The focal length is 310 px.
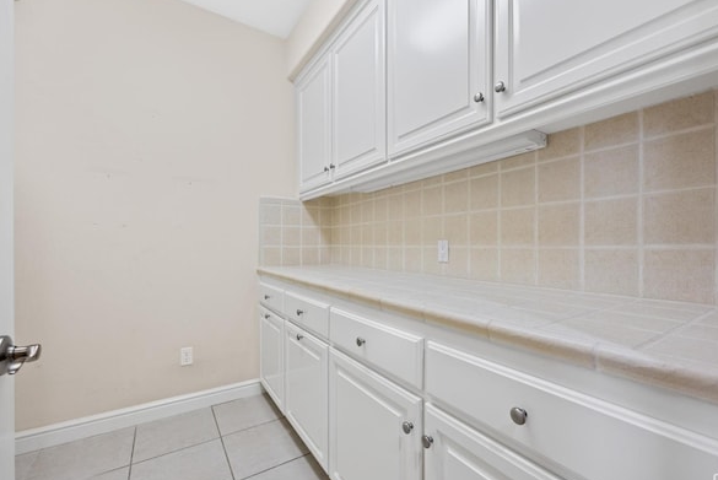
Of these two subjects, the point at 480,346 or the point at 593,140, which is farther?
the point at 593,140

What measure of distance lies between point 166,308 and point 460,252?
1760mm

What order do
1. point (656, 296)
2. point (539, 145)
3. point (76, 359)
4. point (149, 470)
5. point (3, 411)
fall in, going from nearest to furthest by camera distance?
point (3, 411), point (656, 296), point (539, 145), point (149, 470), point (76, 359)

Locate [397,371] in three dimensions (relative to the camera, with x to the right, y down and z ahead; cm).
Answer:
(11, 37, 85)

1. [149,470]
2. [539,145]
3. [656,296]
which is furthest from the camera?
[149,470]

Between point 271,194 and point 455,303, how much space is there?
5.76 ft

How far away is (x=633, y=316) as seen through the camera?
0.64 meters

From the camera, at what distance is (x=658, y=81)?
62 cm

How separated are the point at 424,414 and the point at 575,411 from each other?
391 mm

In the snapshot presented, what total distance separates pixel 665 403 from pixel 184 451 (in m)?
1.94

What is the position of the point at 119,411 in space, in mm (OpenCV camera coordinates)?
(-1358, 980, 1768)

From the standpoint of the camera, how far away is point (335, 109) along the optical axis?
177 centimetres

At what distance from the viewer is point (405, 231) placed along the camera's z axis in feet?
5.53

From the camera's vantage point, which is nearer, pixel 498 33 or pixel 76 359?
pixel 498 33

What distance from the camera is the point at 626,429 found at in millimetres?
417

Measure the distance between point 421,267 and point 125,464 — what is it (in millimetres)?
1711

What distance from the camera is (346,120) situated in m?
1.67

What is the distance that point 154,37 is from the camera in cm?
191

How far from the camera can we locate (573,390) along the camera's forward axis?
0.48 m

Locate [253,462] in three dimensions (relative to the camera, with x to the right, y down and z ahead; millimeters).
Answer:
(-504, 1069, 1465)

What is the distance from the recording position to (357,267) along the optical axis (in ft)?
6.73

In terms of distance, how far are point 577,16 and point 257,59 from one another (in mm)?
2056

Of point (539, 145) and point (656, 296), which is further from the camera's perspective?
point (539, 145)
